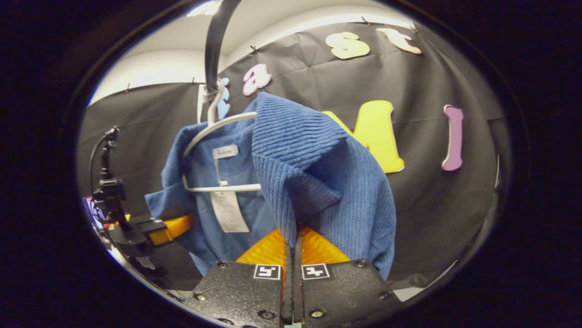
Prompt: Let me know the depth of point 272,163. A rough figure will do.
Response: 0.10 meters

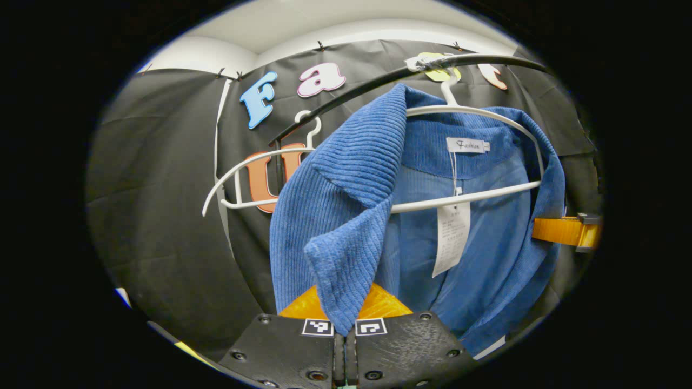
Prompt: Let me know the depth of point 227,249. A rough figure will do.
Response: 0.61 meters

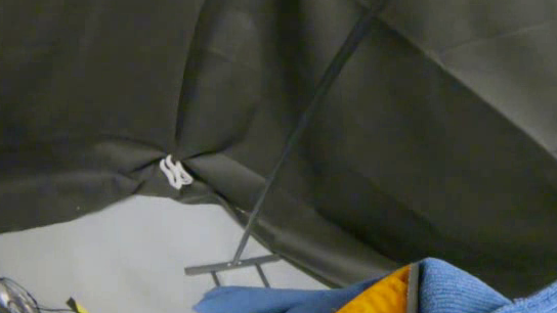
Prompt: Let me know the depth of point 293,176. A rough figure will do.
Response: 0.87 meters

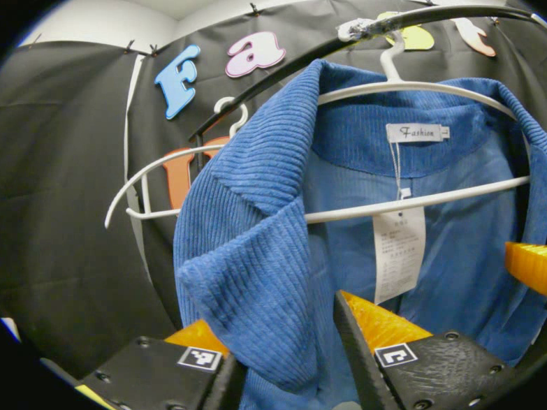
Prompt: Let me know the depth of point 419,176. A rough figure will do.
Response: 0.13 meters

